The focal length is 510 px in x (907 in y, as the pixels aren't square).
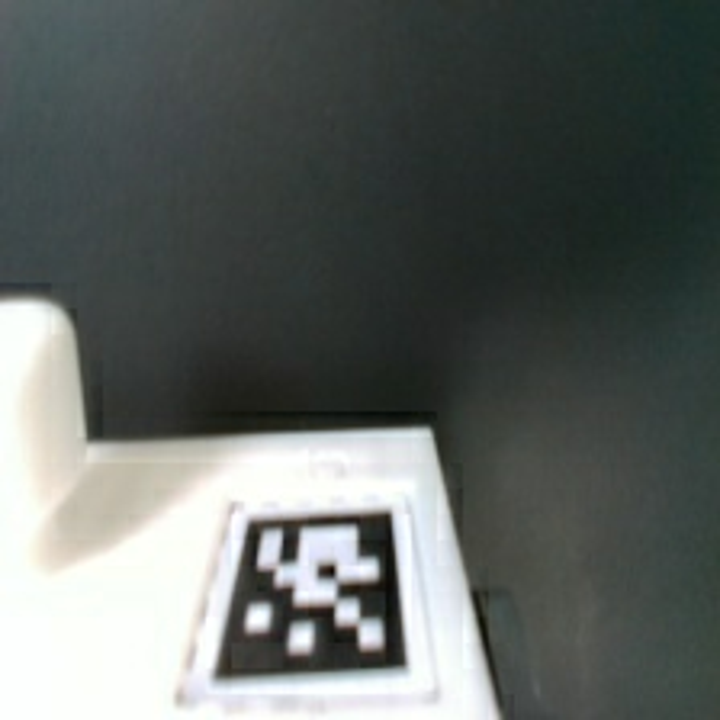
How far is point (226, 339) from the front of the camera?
0.097 meters

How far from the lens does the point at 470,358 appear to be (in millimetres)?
99

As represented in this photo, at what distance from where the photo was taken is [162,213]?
9.3 centimetres

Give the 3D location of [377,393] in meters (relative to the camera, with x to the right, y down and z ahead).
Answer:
(0.002, 0.004, 0.100)

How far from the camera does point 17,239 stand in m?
0.093

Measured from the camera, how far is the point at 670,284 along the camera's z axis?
0.098 metres

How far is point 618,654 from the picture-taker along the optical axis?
0.110m

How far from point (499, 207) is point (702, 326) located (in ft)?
0.140

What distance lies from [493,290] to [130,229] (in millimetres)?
68

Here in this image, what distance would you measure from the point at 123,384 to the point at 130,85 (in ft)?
0.103

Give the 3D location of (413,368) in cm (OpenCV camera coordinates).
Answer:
(0.9, 0.2, 9.9)

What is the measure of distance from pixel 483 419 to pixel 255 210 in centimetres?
5.0

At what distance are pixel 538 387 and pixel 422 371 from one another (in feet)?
0.076

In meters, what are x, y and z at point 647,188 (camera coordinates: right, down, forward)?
(0.053, -0.017, 0.095)

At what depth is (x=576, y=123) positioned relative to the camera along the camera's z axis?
0.093 m

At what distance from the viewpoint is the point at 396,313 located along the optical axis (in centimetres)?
9.7

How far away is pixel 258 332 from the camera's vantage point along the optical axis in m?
0.097

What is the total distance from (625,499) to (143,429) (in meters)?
0.097
